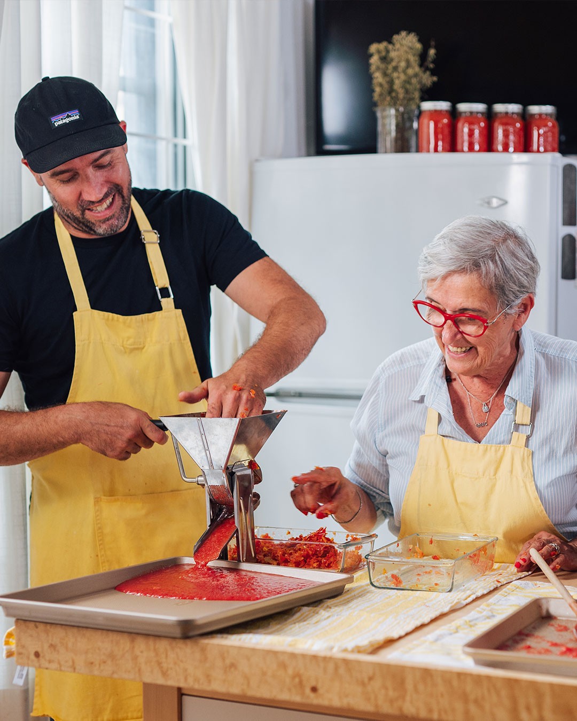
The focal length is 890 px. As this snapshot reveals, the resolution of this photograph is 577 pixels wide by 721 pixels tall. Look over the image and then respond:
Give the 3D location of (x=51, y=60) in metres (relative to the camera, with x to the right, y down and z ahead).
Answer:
(-0.65, -0.82, 2.42)

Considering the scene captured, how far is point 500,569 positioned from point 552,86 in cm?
243

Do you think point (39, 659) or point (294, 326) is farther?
point (294, 326)

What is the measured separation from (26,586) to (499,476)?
1.25 metres

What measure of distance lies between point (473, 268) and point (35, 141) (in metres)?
0.94

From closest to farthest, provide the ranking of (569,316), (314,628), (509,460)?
(314,628), (509,460), (569,316)

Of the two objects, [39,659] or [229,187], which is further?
[229,187]

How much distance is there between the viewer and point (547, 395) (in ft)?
5.89

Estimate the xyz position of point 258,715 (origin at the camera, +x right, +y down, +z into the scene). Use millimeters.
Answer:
(-40, 471, 1175)

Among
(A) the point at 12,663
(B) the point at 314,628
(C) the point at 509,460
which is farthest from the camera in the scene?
(A) the point at 12,663

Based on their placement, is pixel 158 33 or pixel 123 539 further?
pixel 158 33

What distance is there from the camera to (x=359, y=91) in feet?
11.7

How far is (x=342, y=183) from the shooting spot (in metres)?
3.11

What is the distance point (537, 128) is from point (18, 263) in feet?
6.85

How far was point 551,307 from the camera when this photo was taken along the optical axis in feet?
9.82

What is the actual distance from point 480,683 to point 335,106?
2978 millimetres

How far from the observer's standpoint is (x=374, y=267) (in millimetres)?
3098

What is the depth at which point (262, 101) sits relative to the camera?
3402 millimetres

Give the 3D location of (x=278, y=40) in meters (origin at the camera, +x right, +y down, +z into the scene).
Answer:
(-0.04, -1.26, 3.48)

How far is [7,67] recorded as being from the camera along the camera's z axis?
2227 millimetres

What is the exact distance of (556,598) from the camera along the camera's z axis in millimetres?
1239

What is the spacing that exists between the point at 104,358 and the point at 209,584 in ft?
2.43

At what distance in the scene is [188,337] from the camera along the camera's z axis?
2.01 meters
